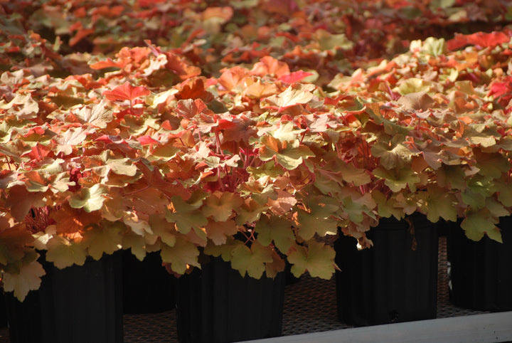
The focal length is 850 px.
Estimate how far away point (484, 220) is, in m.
1.376
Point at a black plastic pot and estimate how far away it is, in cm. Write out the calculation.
Position in the image: (389, 274)
Edge pixels: (340, 319), (436, 227)
Span in the image = √((436 − 340)² + (319 − 227)²) = 133 px
True span ≈ 21.9 cm
Distance from the camera = focal length × true span / span in the image = 850 × 21.9 / 133 = 140.0 cm
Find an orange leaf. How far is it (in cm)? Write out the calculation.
Position in the image: (126, 92)
Edge pixels: (103, 95), (148, 90)
Span in the image = √((148 − 103)² + (95 − 90)²) = 45 px
True span ≈ 7.4 cm
Distance from the camera = focal length × true span / span in the image = 850 × 7.4 / 45 = 139.8 cm
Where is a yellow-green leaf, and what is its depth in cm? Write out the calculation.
Position in the image: (23, 280)
Edge pixels: (5, 291), (42, 268)
Span in the image = √((42 − 5)² + (291 − 268)²) = 44 px
True span ≈ 5.9 cm
Distance from the camera = focal length × true span / span in the image = 850 × 5.9 / 44 = 114.0 cm
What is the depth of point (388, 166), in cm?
129.8
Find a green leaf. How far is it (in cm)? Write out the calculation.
Position in the image: (284, 151)
Edge pixels: (260, 147), (313, 156)
Span in the image = √((313 − 260)² + (156 − 147)²) = 54 px
True span ≈ 7.9 cm
Distance from the camera = focal length × true span / span in the image = 850 × 7.9 / 54 = 124.4 cm
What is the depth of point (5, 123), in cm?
131.8
